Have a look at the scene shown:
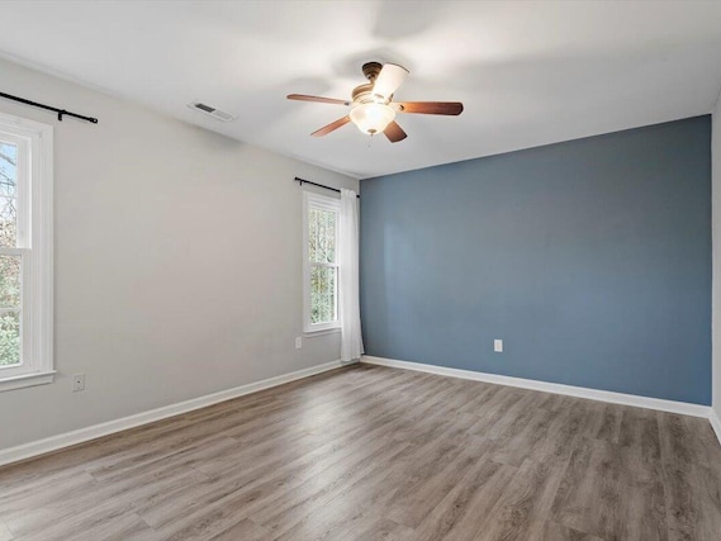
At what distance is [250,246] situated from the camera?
4184 millimetres

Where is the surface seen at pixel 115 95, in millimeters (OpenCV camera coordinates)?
(-1896, -1355, 3057)

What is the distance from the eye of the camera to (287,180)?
463cm

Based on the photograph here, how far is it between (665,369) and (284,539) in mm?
3692

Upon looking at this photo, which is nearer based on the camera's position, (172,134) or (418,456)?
(418,456)

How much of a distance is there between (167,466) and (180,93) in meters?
2.66

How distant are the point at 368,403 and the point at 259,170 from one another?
8.68 ft

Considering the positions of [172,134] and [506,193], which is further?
[506,193]

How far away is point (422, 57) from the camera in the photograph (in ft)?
8.64

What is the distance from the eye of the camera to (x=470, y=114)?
355 cm

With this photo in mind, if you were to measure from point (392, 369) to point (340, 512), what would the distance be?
3.26 m

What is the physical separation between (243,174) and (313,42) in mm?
1972

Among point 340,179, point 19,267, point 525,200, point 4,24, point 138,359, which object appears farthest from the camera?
point 340,179

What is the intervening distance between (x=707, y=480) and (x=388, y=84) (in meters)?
3.06

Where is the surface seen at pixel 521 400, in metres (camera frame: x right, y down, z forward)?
(1.56, 1.27, 4.02)

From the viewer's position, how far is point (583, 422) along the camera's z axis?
3.45 m

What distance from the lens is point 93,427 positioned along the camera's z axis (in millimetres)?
2911

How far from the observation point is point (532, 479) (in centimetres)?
247

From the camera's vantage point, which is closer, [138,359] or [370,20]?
[370,20]

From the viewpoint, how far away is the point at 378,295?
564 centimetres

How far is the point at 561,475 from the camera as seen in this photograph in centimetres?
253

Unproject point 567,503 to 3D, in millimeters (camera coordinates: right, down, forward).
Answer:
(1106, 1252, 2226)

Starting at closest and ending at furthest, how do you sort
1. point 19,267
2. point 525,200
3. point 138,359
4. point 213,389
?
point 19,267 → point 138,359 → point 213,389 → point 525,200
